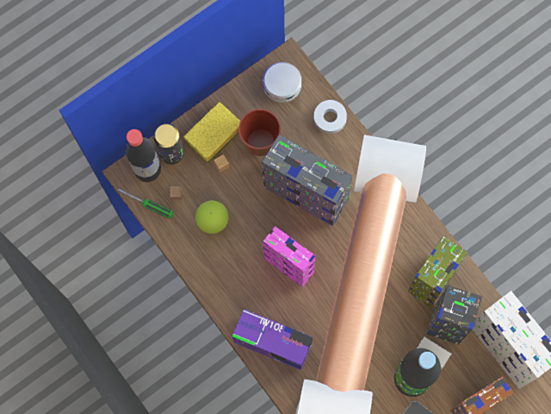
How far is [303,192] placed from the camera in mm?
2500

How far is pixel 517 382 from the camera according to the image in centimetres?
250.5

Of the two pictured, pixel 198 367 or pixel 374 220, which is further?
pixel 198 367

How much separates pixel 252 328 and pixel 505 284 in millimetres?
1122

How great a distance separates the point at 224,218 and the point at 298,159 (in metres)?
0.23

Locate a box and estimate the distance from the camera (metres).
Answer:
(484, 398), 2.353 metres

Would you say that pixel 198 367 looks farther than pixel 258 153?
Yes

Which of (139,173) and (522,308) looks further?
(139,173)

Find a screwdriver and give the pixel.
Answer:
(151,205)

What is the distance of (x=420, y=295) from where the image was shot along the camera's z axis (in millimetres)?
2540

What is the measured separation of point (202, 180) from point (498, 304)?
701 millimetres

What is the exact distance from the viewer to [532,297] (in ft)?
11.03

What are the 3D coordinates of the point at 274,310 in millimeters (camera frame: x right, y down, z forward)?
(-3, 218, 2583)

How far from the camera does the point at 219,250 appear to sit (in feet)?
8.58

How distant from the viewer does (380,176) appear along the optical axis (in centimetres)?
210.0

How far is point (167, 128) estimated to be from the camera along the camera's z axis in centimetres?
254.6

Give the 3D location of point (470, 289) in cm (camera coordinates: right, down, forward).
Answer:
(41.4, 17.5, 258.8)

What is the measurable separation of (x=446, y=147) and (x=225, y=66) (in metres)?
0.95

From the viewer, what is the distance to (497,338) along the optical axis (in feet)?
7.95
